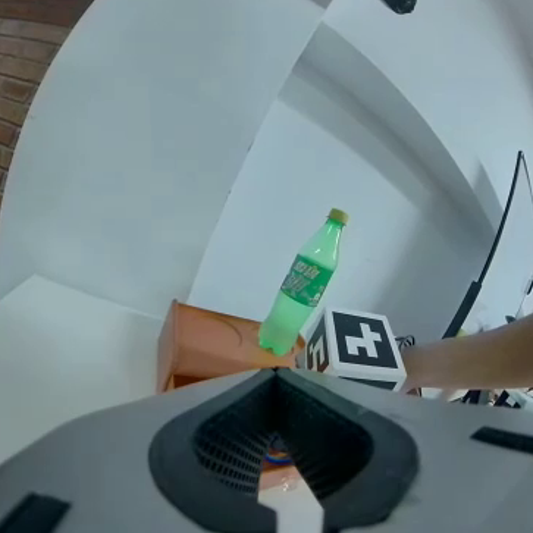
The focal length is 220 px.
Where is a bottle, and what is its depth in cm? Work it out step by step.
Pixel: (304, 288)
Opposite edges: (288, 273), (324, 291)
Span in pixels = sqrt((324 - 288)^2 + (291 - 273)^2) = 40 px
Physical span ≈ 5.7 cm
Depth = focal length * physical span / span in pixels = 220 * 5.7 / 40 = 31.4 cm
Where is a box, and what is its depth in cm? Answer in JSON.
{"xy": [204, 353], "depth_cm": 26.2}
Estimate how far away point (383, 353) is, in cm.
15.6
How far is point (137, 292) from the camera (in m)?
0.371
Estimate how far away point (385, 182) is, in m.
0.701
